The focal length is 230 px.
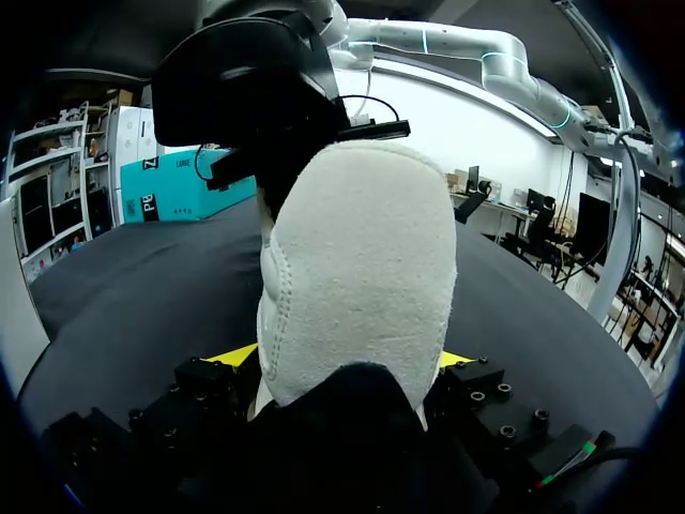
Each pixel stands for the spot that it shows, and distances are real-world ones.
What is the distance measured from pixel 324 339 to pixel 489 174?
419.8cm

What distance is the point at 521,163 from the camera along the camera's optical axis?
9.519ft

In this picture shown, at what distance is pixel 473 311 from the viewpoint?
19.6cm

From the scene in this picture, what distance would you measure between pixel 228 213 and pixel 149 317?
15.24 inches

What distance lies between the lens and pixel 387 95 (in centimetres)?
259.6

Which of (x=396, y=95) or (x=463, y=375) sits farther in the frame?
(x=396, y=95)

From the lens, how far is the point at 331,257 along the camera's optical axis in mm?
60

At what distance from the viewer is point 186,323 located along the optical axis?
14.5cm

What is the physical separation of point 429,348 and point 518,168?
4.718 meters

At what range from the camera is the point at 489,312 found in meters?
0.195

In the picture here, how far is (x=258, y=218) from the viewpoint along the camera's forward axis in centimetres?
44.8

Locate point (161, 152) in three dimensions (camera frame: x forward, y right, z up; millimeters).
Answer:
(2220, -2616, 1606)

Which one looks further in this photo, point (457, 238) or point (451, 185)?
point (451, 185)

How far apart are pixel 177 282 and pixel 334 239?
220 millimetres

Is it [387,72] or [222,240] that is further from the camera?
[387,72]

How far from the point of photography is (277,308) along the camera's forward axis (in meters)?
0.063

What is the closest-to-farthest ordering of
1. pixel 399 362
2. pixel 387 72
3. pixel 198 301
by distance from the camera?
pixel 399 362
pixel 198 301
pixel 387 72

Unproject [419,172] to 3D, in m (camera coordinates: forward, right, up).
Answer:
(0.060, 0.023, 0.026)

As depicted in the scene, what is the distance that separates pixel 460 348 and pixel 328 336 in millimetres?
139

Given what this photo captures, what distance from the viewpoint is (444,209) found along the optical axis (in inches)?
2.38

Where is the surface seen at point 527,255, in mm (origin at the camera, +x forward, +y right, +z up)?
(2621, 2891, 113)

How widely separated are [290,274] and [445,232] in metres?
0.046

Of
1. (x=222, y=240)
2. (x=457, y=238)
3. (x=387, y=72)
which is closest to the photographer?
(x=222, y=240)
